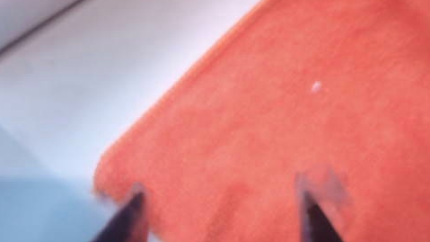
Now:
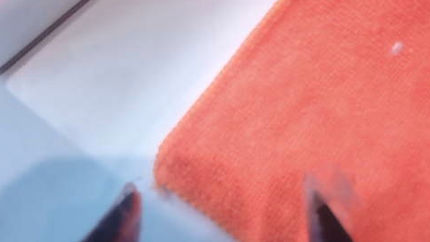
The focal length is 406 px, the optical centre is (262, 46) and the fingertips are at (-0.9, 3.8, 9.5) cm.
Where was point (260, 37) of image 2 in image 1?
[202, 68]
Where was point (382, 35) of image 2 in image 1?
[305, 75]
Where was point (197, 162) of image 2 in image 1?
[134, 171]
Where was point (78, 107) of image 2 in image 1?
[31, 116]
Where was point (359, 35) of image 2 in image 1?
[286, 73]
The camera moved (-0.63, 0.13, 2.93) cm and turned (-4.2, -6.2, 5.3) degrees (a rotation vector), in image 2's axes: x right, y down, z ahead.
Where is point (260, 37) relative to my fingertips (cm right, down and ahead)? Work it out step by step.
Same point in image 1: (202, 68)
Lens distortion: small
Without the rotation = (202, 68) rotated by (4.2, 6.2, -5.3) degrees = (247, 42)
Shift in x = 247 - 260 = -13 px
Pixels from centre = 247 - 262 = -15 px
Depth = (focal length · move right - pixels from centre · move ahead) / shift = (406 · (-0.63) - (-15) · 2.93) / (-13) = (-255.78 - (-43.95)) / (-13) = -211.83 / (-13) = 16.3 cm
Right of the camera = (x - centre x) · depth / focal length = (260 - 262) · 16.3 / 406 = -0.1 cm
Down from the camera = (y - centre y) · depth / focal length = (37 - 46) · 16.3 / 406 = -0.4 cm
Offset = (right, down, depth) - fingertips = (-0.1, -0.4, 16.3) - (-0.9, 3.8, 9.5) = (0.8, -4.2, 6.8) cm
Is that point where the fingertips would close? no
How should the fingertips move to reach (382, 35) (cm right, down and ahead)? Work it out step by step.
Same point in image 1: (305, 75)
Lens distortion: small
Without the rotation = (305, 75) rotated by (4.2, 6.2, -5.3) degrees = (351, 39)
Shift in x = 351 - 382 = -31 px
Pixels from centre = 351 - 262 = 89 px
Depth = (focal length · move right - pixels from centre · move ahead) / shift = (406 · (-0.63) - 89 · 2.93) / (-31) = (-255.78 - 260.77) / (-31) = -516.55 / (-31) = 16.7 cm
Right of the camera = (x - centre x) · depth / focal length = (382 - 262) · 16.7 / 406 = 4.9 cm
Down from the camera = (y - centre y) · depth / focal length = (35 - 46) · 16.7 / 406 = -0.5 cm
Offset = (right, down, depth) - fingertips = (4.9, -0.5, 16.7) - (-0.9, 3.8, 9.5) = (5.8, -4.3, 7.2) cm
Is that point where the fingertips would close? no
